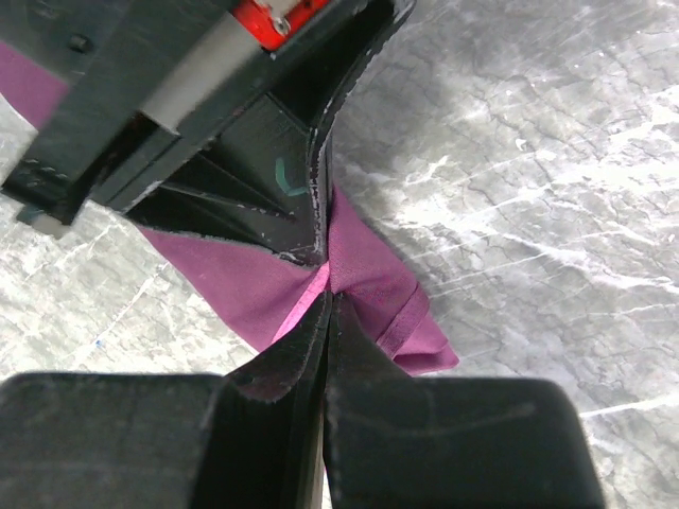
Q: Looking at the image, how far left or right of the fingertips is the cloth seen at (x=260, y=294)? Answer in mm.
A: 33 mm left
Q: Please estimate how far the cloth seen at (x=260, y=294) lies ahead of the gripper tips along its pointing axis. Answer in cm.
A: 2.2 cm
